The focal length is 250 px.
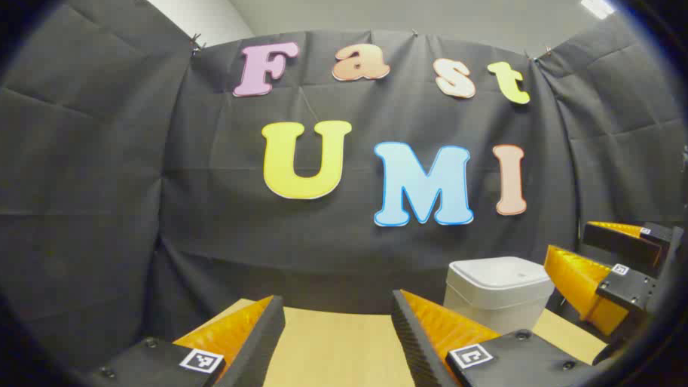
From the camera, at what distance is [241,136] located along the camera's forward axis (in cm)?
93.3

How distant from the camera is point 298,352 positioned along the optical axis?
0.566 m

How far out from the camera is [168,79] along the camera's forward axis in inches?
34.04

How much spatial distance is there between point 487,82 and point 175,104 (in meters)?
1.539

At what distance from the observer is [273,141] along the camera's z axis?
0.922 meters

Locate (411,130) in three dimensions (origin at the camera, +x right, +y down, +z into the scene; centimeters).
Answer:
(28.3, -29.2, 93.9)

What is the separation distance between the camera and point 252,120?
94.0cm

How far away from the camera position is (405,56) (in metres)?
0.959

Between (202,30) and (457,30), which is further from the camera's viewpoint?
(457,30)

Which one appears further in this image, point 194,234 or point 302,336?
point 194,234

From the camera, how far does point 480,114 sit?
0.890 metres

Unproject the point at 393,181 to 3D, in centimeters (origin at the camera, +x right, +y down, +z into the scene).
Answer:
(19.0, -5.2, 90.1)

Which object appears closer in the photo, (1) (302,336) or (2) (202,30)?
(1) (302,336)

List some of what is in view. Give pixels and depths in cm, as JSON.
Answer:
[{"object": "bin", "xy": [499, 290], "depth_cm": 38.6}, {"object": "bench", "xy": [334, 365], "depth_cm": 51.2}]

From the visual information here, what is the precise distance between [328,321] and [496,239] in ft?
2.582

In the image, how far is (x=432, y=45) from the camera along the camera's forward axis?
937 millimetres

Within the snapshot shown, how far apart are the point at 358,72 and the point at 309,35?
0.367m

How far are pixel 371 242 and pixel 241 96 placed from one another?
0.918 m
